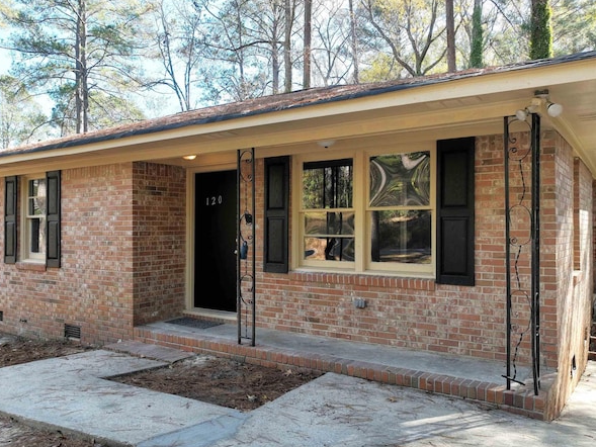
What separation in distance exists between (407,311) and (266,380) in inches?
65.2

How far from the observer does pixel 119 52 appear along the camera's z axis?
2101cm

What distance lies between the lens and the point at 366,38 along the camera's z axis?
68.7ft

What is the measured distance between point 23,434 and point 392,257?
3822mm

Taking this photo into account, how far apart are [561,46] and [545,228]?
1740cm

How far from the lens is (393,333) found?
5210 millimetres

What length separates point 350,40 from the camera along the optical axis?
2140cm

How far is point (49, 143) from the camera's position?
7.45 metres

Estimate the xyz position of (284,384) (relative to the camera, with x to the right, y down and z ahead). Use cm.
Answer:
(-12, 151, 448)

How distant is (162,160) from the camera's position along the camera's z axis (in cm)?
659

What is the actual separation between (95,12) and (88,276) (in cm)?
1798

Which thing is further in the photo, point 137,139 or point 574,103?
point 137,139

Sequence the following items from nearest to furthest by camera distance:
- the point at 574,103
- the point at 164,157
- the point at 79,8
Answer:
the point at 574,103
the point at 164,157
the point at 79,8

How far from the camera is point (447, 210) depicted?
4.88 m

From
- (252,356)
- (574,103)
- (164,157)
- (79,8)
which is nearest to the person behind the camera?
(574,103)

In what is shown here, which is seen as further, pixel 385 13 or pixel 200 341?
pixel 385 13

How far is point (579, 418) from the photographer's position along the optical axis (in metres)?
4.60

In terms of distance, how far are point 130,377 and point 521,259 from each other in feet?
13.1

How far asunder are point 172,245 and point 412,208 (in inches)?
138

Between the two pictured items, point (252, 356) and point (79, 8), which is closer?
point (252, 356)

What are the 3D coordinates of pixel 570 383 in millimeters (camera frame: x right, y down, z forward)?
(3057, 1803, 5428)

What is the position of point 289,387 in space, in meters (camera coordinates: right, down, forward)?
(-0.07, 1.51, 4.40)

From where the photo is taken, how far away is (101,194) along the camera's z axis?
676cm
